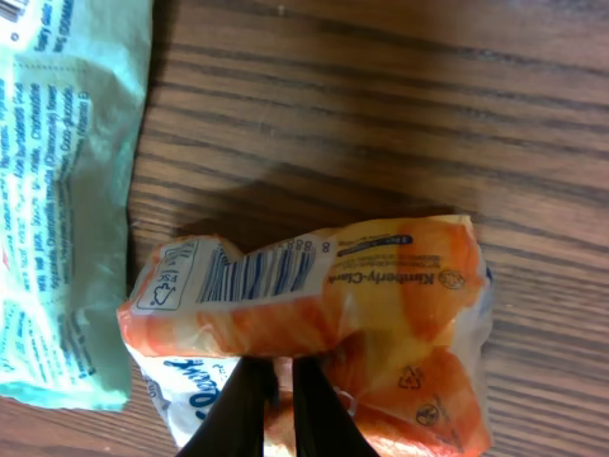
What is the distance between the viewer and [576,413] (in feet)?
0.346

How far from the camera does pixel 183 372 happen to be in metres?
0.087

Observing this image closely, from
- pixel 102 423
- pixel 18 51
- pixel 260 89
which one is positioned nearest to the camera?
pixel 18 51

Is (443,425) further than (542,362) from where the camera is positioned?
No

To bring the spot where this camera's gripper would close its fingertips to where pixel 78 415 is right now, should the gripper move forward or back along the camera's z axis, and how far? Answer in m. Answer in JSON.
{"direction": "forward", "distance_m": 0.051}

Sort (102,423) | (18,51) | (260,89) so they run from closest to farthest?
(18,51)
(260,89)
(102,423)

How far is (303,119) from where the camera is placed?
0.087 m

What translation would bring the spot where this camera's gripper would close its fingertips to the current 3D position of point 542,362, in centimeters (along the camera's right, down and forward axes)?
(6.1, -0.2, 0.6)

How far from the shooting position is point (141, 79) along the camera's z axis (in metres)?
0.082

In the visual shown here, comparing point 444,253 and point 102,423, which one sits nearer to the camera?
point 444,253

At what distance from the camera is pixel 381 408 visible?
77 mm

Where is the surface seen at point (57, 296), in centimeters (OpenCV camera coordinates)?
(-5.1, 1.4, 8.3)

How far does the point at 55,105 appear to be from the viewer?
0.071 meters

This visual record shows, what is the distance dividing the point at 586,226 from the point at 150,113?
0.316 feet

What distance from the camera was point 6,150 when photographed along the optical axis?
0.071 m

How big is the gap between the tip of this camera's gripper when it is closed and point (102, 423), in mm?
93

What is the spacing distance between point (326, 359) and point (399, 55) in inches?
2.36

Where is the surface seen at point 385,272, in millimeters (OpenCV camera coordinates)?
(15, 8, 76)

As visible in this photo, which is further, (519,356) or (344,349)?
(519,356)

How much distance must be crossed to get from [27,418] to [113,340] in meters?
0.093

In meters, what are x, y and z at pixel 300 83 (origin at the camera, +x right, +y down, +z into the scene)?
(-0.001, -0.029, 0.084)

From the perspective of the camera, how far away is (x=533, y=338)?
0.099 meters

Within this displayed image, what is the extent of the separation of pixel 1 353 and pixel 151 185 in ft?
0.160

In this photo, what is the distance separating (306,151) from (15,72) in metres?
0.055

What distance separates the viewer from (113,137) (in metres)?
0.084

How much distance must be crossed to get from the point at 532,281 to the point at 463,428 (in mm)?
36

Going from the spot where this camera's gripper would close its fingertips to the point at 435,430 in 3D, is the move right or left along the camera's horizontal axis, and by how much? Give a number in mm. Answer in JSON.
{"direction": "right", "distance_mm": 28}
